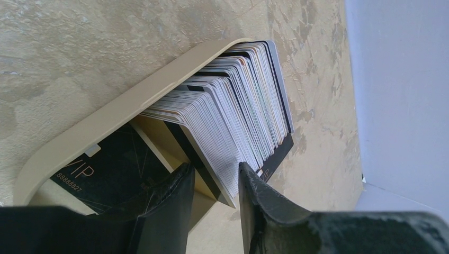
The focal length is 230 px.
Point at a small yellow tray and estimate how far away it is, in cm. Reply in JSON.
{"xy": [132, 106], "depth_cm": 12.0}
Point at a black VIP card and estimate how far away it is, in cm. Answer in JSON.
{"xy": [106, 172], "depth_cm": 14.9}
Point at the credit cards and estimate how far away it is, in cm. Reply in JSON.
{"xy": [227, 106], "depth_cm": 13.5}
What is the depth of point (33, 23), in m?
0.11
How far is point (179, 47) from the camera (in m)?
0.17
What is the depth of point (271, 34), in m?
0.24
